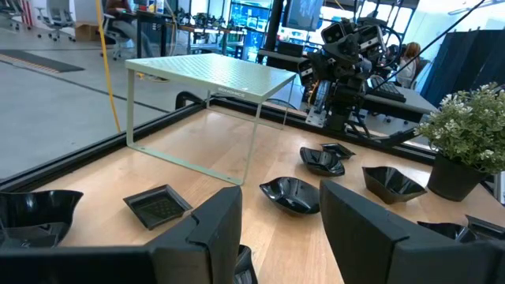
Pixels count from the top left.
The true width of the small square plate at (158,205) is 0.058m.
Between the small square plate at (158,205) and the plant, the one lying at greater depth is the plant.
